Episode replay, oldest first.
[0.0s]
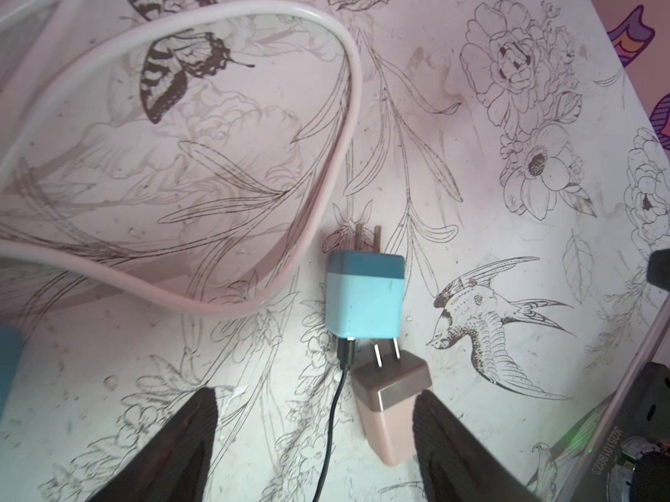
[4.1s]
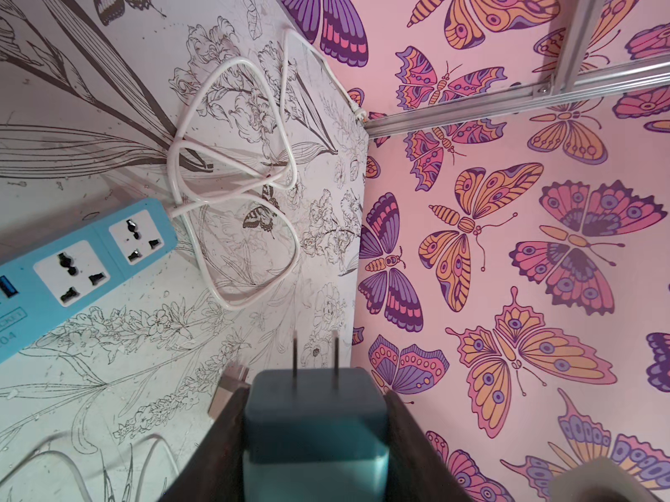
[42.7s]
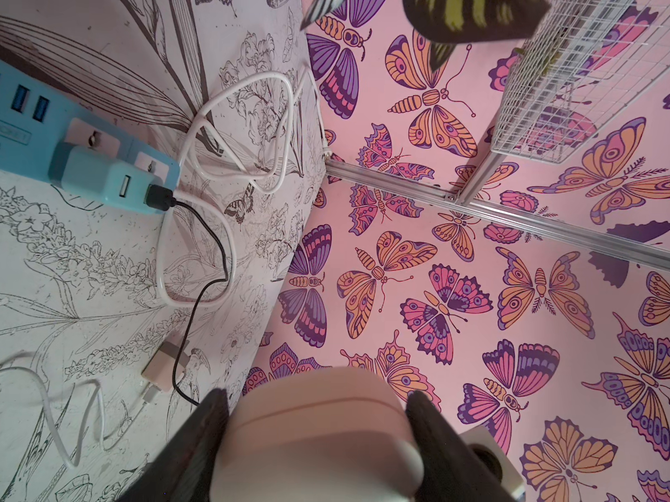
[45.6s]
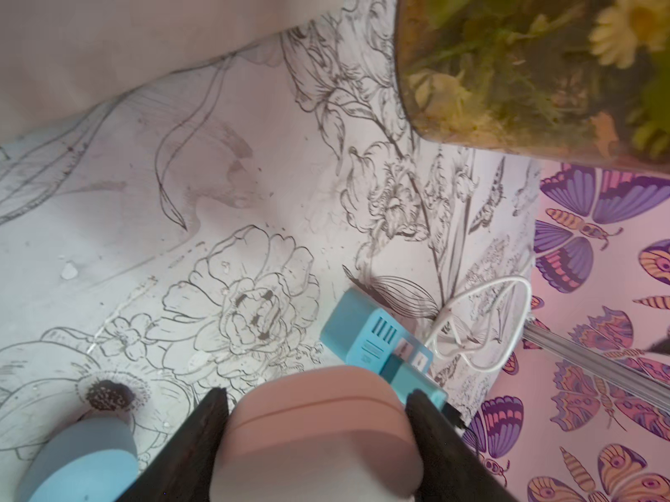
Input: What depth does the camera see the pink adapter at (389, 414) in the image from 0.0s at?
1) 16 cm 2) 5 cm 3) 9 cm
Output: 1) 16 cm
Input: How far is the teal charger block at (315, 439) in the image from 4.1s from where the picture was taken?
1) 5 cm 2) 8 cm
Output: 2) 8 cm
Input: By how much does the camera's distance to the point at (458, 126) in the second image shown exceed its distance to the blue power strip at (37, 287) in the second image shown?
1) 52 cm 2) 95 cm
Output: 1) 52 cm
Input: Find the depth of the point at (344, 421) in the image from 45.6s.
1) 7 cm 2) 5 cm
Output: 1) 7 cm
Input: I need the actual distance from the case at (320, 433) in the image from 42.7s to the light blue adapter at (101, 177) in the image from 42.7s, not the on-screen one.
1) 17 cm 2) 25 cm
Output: 1) 17 cm
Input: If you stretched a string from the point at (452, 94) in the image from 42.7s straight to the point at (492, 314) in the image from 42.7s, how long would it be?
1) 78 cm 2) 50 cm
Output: 2) 50 cm
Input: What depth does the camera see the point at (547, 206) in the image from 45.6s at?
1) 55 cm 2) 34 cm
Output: 1) 55 cm
